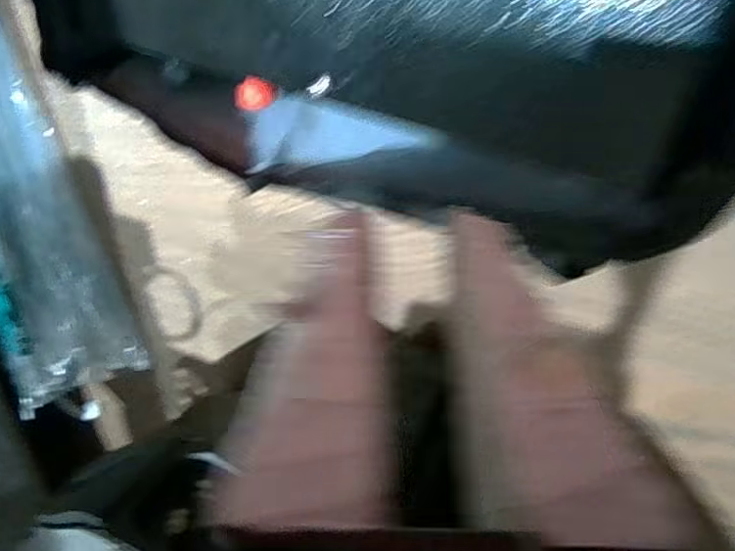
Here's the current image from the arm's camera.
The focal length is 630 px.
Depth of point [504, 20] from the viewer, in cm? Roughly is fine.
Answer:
22 cm
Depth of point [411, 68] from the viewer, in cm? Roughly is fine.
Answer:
25 cm
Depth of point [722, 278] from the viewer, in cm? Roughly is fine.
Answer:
38 cm
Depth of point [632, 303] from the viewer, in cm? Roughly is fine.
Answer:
42 cm
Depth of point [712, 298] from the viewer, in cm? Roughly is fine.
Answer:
39 cm
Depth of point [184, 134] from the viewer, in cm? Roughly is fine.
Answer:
30 cm
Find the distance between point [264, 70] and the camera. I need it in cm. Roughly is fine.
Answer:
28 cm
